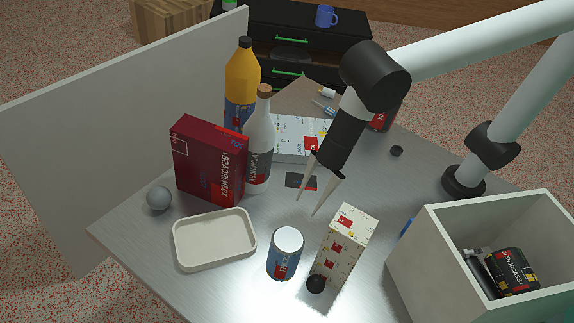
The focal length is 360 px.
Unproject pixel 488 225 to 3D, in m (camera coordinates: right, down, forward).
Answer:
(0.448, 0.142, 0.804)

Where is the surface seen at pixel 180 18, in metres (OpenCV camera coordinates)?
(-0.655, -0.879, 2.218)

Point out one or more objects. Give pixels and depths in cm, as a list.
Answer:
- bolt (471,252): 77.8 cm
- bottle (259,142): 78.5 cm
- box (343,245): 66.3 cm
- charger (327,91): 123.3 cm

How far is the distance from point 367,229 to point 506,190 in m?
0.640

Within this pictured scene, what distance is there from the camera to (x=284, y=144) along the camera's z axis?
1.008 metres

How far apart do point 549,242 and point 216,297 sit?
69.7 centimetres

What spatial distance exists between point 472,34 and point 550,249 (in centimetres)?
48.3

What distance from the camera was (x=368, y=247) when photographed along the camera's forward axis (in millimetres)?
859

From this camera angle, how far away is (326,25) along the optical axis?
182.0 cm

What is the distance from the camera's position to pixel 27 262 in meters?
1.328

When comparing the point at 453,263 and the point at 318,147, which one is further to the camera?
the point at 318,147

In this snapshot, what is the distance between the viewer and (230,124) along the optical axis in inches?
38.04

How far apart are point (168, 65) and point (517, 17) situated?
36.30 inches

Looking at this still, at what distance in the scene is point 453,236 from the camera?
80.2 cm

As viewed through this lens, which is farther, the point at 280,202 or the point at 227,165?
the point at 280,202

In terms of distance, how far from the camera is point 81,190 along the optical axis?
1097 mm

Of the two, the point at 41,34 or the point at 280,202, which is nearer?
the point at 280,202

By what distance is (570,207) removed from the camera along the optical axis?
1.929 meters
